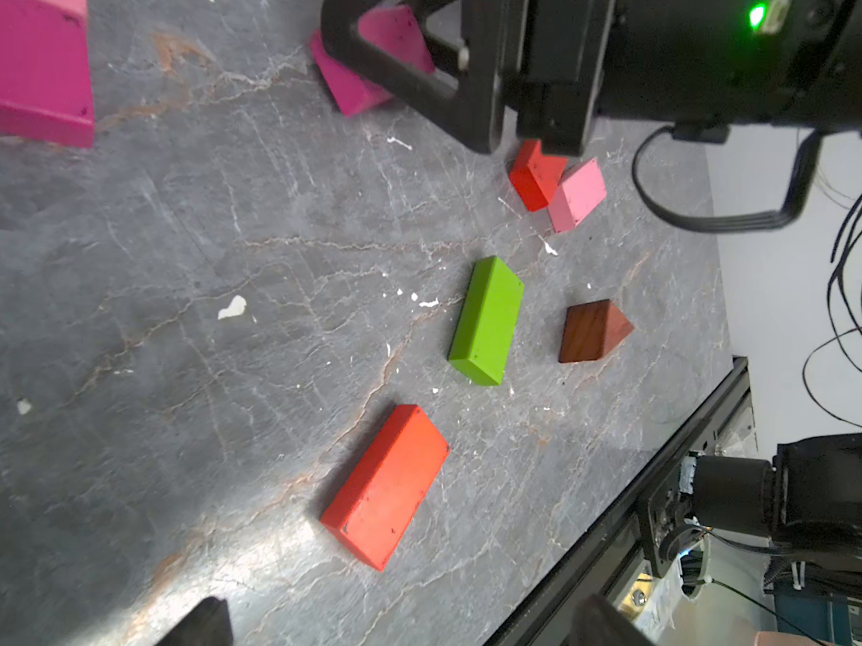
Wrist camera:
Give me the range from the camera to the magenta block near x=388, y=27. No need to be exact. -> 184mm or so.
Tell me the sideways distance I'd have to cover to line up with the magenta block near x=388, y=27. No need to be exact. -> 4mm to the left, approximately.
which direction should the robot hand go, and how much, to face the green block near x=480, y=347 straight on
No need to be exact. -> Shift 42mm to the right and 2mm up.
In the end effector's frame, what's the up/down move from the current aim to the magenta block near x=388, y=27? No need to be exact. -> Nudge it 131mm up.
How far off is the green block near x=480, y=347 from whoever took this picture? No need to be exact. -> It's roughly 216mm from the lens.
